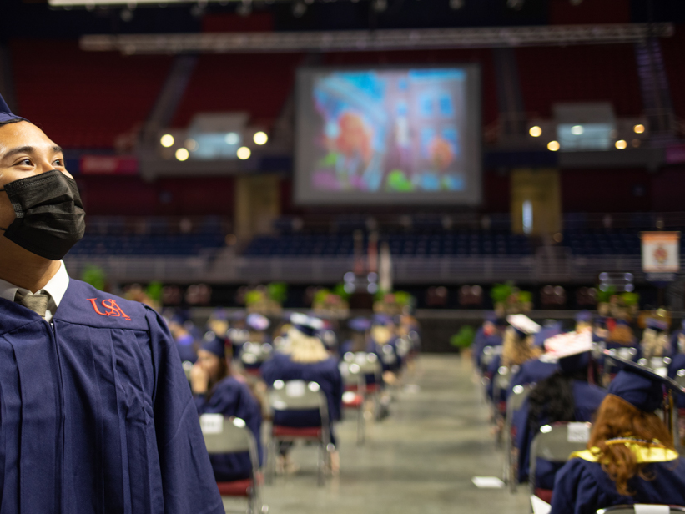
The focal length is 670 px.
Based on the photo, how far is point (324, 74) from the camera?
57.6 ft

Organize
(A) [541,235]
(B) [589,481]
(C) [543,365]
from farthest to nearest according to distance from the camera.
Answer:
1. (A) [541,235]
2. (C) [543,365]
3. (B) [589,481]

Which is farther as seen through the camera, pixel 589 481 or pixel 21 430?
pixel 589 481

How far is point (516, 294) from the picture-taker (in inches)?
625

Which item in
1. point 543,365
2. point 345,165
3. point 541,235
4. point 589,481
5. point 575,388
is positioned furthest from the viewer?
point 541,235

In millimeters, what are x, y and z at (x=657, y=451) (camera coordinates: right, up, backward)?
(1232, -764, -2764)

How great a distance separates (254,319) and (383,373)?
217cm

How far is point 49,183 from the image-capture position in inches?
45.8

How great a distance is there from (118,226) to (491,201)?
13.1 m

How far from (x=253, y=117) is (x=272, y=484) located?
62.0ft

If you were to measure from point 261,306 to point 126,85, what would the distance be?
1247 cm

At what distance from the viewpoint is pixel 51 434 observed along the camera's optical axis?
1.11 meters

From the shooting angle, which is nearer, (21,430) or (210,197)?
(21,430)

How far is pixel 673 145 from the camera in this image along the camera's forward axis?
19999 millimetres

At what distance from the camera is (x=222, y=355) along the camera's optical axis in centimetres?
488

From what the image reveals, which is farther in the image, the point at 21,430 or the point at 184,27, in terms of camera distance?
the point at 184,27

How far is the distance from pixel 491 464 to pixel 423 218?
53.8ft

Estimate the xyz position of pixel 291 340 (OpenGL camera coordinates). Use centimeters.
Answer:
(-52, -85, -684)

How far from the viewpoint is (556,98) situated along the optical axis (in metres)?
23.1

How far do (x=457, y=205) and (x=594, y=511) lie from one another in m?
15.7

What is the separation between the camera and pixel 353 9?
24.9 m

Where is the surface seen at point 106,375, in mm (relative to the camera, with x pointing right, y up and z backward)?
(-425, -213, -1180)

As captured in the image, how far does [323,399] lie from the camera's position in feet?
18.9
